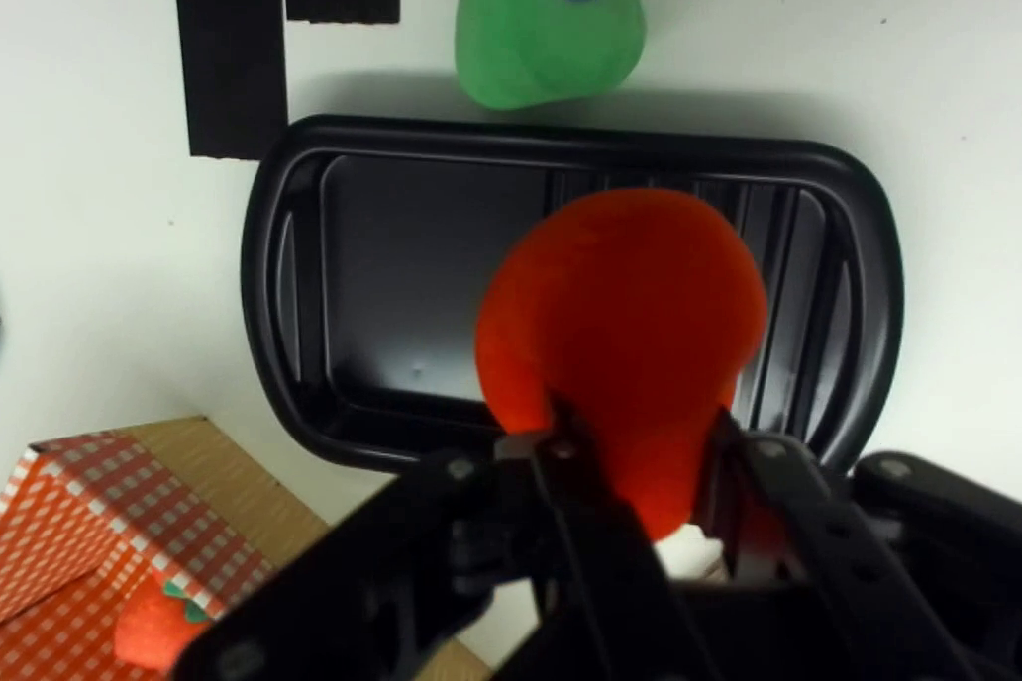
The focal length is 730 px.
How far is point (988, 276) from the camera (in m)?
0.270
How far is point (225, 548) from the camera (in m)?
0.296
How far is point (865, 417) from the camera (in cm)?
27.0
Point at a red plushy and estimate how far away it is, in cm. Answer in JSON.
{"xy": [623, 313], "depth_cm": 14.2}
